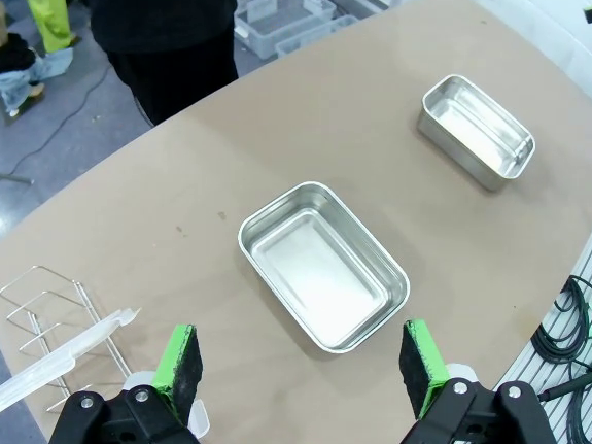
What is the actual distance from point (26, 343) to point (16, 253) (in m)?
0.14

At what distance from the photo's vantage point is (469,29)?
2.267 feet

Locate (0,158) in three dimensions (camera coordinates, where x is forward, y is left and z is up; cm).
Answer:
(149.5, 154.4, 34.0)

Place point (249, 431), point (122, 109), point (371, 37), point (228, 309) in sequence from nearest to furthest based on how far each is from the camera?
1. point (249, 431)
2. point (228, 309)
3. point (371, 37)
4. point (122, 109)

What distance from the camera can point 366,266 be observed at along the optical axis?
45.5cm

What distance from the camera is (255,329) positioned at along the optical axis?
0.42 meters

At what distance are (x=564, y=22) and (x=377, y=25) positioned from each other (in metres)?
1.03

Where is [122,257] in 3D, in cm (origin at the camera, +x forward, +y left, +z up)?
(44.7, 22.6, -4.5)

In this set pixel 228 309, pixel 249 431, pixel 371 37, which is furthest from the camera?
pixel 371 37

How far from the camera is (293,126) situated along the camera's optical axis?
0.54 m

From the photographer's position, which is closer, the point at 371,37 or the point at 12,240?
the point at 12,240

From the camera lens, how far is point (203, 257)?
0.45 metres

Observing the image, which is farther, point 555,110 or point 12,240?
point 555,110

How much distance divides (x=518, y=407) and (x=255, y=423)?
365 mm

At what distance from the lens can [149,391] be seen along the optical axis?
0.09m

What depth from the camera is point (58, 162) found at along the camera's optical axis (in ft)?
4.90

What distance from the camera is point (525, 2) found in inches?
43.83

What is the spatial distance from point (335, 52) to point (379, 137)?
19.7 centimetres

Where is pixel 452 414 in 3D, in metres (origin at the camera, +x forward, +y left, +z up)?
(0.079, -0.039, -0.048)

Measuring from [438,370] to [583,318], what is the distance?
28.91 inches

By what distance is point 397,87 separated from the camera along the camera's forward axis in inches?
23.27

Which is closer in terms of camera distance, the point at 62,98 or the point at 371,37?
the point at 371,37

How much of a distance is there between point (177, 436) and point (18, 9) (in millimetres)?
3407
